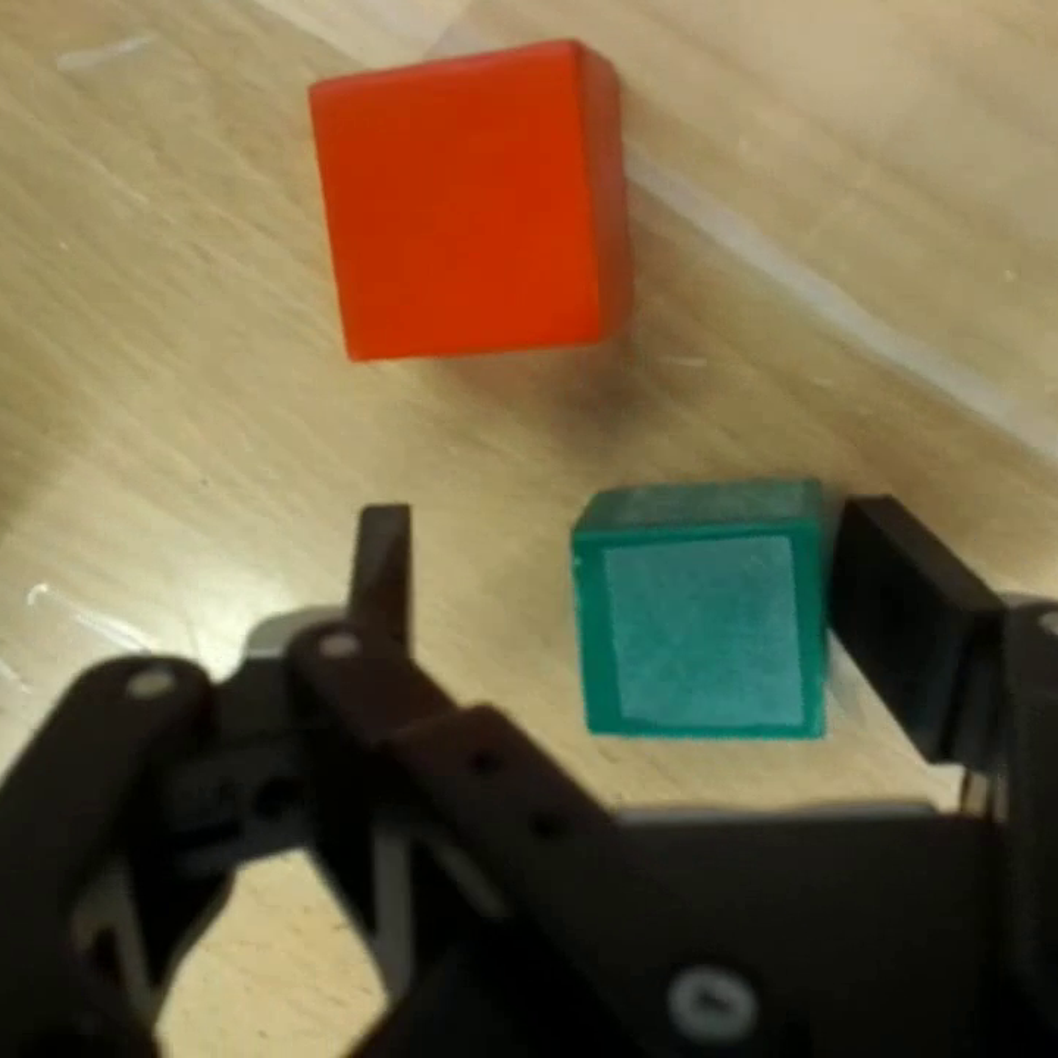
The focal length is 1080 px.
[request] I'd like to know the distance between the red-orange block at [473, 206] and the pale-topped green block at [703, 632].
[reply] 69 mm
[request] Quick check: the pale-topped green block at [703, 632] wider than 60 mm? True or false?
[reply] false
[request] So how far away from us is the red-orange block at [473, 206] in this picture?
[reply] 152 mm
